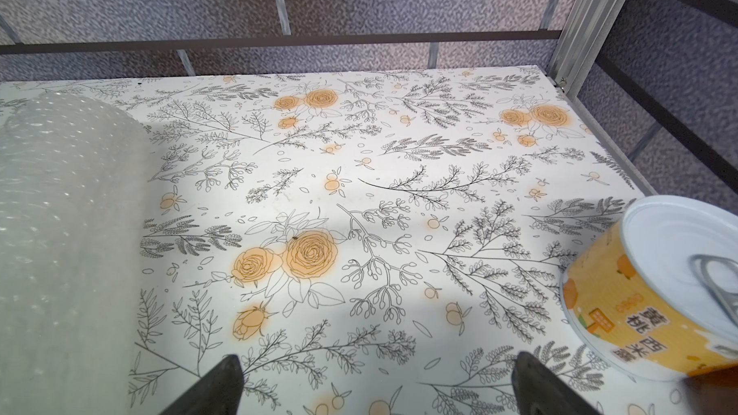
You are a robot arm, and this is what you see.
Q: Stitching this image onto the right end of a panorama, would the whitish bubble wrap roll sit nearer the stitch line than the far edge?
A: Yes.
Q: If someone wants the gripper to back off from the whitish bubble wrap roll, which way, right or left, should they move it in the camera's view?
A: Right.
